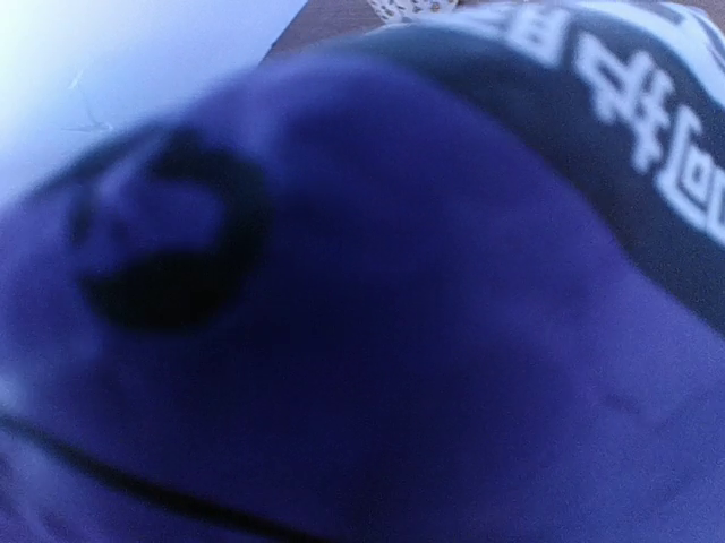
1. What is the depth value of point (231, 65)? Answer in a sentence.
In this image, the depth of point (231, 65) is roughly 51.5 centimeters.
2. What's the camera depth reading for point (203, 27)? Answer in a sentence.
The range from the camera to point (203, 27) is 45.6 centimeters.
3. Tell me if point (69, 70) is beyond 70 centimeters from the camera. Answer yes or no.
no
4. Along the viewing direction, how far away is point (80, 19)? Answer in a sentence.
The depth of point (80, 19) is 32.9 centimeters.
5. Work out how far point (171, 59) is from the camera's viewpoint. Answer in a sentence.
As far as I can tell, point (171, 59) is 44.8 centimeters from the camera.
6. Along the viewing direction, how far away is point (61, 144)? Answer in a sentence.
The camera's distance to point (61, 144) comes out to 38.7 centimeters.
